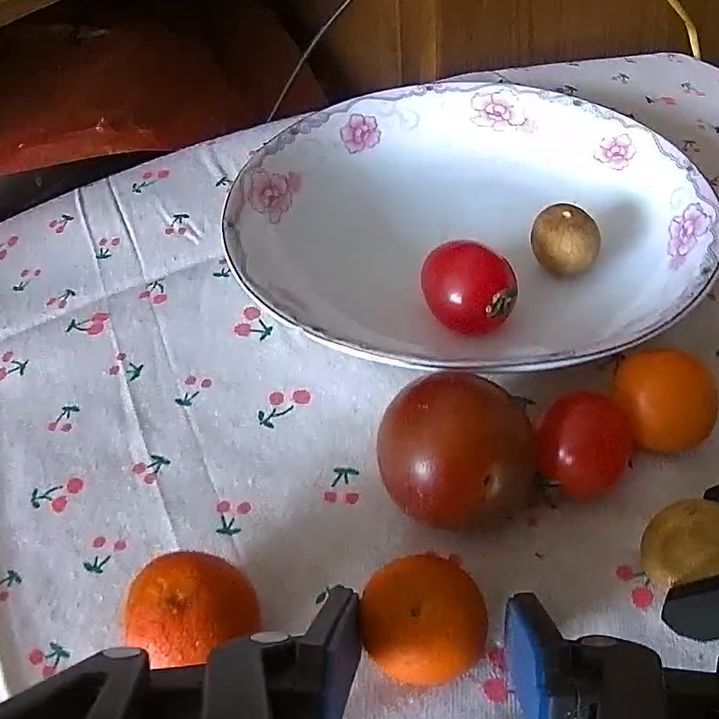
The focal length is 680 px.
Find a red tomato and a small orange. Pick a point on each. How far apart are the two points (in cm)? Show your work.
Red tomato: at (468, 286), depth ≈ 20.7 cm
Small orange: at (424, 617), depth ≈ 14.6 cm
Offset in the image plane ≈ 8.9 cm
Depth offset = 20.7 - 14.6 = 6.1 cm
Total distance = sqrt(offset in the image plane^2 + depth offset^2) = sqrt(8.9^2 + 6.1^2) = 10.8 cm
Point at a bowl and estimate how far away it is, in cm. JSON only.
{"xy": [688, 185], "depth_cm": 23.8}
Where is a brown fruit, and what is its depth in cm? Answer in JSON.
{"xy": [566, 236], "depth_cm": 22.4}
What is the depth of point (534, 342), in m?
0.218
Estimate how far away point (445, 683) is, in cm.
16.1
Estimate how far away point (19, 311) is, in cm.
24.3
